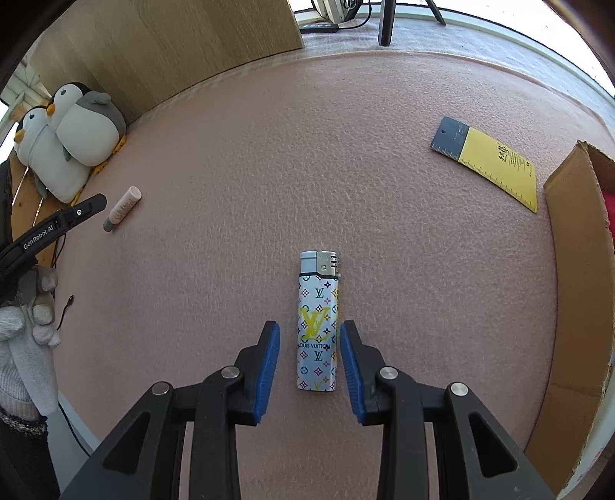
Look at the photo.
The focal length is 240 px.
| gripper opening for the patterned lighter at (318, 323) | 0.021 meters |
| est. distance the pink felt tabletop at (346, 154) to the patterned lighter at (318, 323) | 0.119 meters |
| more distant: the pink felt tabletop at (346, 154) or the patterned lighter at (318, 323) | The pink felt tabletop |
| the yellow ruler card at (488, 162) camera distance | 0.126 meters |
